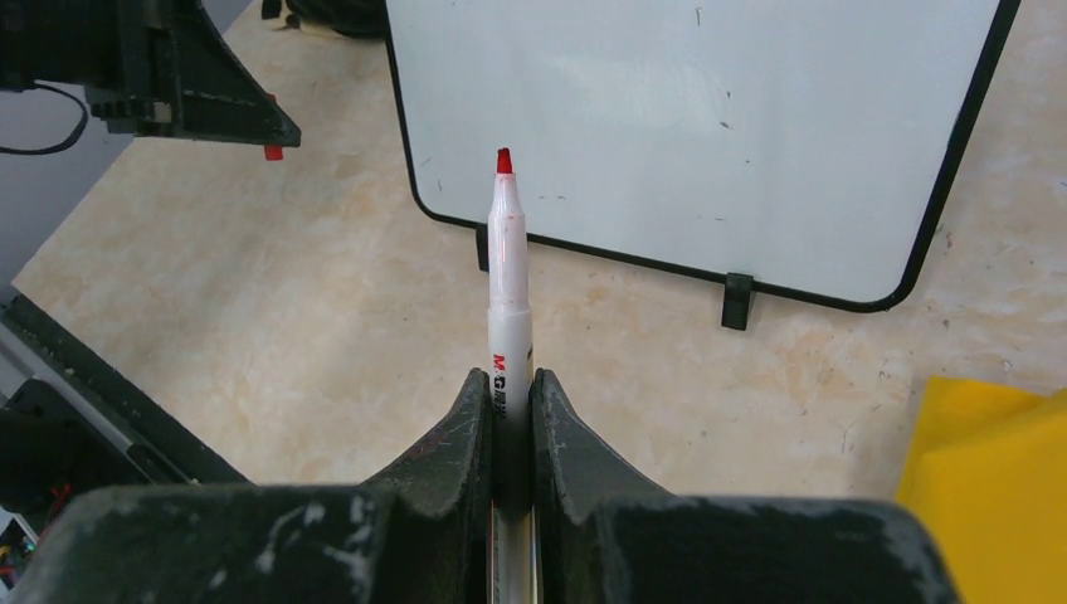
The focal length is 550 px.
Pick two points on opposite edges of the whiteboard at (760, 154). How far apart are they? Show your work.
Real size ≈ 29.5 cm
Edges: (408, 154), (960, 154)
Size in the image = 960 − 408 = 552 px
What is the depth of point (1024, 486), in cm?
18.2
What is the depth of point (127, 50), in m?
0.26
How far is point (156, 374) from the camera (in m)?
0.43
